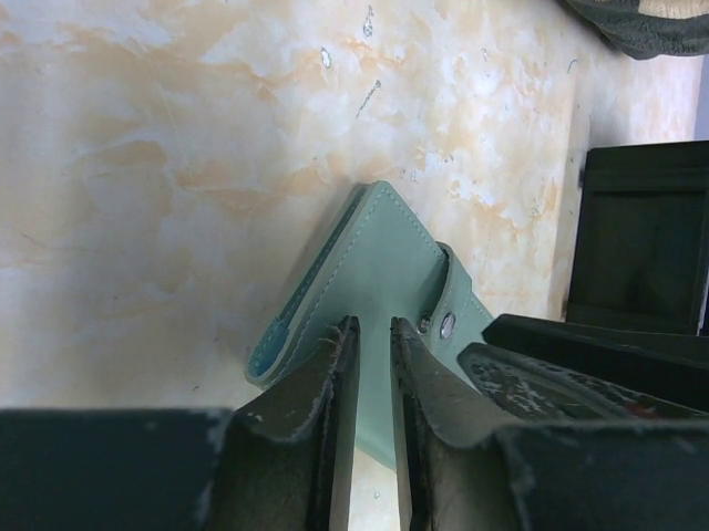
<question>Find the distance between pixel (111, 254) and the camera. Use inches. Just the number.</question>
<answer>4</answer>
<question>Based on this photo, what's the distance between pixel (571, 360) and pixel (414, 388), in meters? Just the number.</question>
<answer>0.08</answer>
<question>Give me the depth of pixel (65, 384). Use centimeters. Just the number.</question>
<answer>11</answer>
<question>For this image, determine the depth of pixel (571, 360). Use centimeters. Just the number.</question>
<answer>15</answer>
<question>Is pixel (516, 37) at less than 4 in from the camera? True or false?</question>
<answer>false</answer>
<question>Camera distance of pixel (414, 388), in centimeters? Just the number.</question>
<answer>9</answer>
